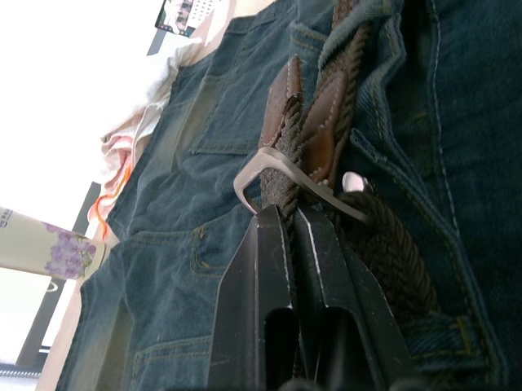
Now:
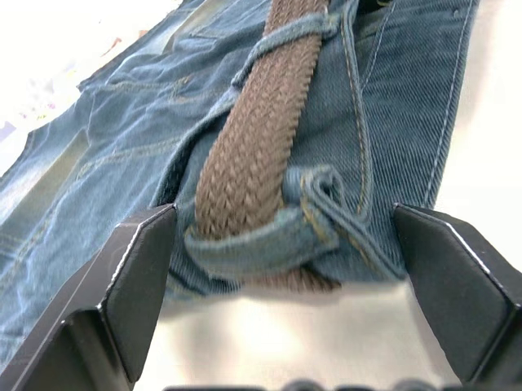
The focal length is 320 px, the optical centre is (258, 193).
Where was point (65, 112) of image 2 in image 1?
[102, 267]
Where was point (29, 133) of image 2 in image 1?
[81, 289]
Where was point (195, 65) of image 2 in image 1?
[206, 211]
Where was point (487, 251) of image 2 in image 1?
on the gripper
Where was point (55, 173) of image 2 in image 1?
[113, 358]
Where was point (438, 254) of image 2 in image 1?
on the gripper
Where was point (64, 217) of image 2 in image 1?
out of view
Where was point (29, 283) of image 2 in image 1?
out of view
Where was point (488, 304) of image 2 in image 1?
on the gripper
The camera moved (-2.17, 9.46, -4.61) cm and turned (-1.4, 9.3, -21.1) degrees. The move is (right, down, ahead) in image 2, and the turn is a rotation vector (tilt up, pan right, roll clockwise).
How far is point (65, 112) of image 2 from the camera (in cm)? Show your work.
In image 1: (102, 267)
Lens distortion: small
Corrected for the turn = (102, 267) rotated by (1.4, -9.3, 21.1) degrees = (16, 189)
Shift in y = 189 - 112 = 77 px
Pixels from centre = 189 - 193 = -4 px
Depth = (focal length * move down - pixels from centre * move ahead) / shift = (320 * 9.46 - (-4) * (-4.61)) / 77 = (3027.2 - 18.44) / 77 = 3008.76 / 77 = 39.1 cm
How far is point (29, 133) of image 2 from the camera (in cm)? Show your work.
In image 1: (81, 289)
Lens distortion: small
Corrected for the turn = (81, 289) rotated by (1.4, -9.3, 21.1) degrees = (-17, 204)
Shift in y = 204 - 133 = 71 px
Pixels from centre = 204 - 193 = 11 px
Depth = (focal length * move down - pixels from centre * move ahead) / shift = (320 * 9.46 - 11 * (-4.61)) / 71 = (3027.2 - (-50.71)) / 71 = 3077.91 / 71 = 43.4 cm
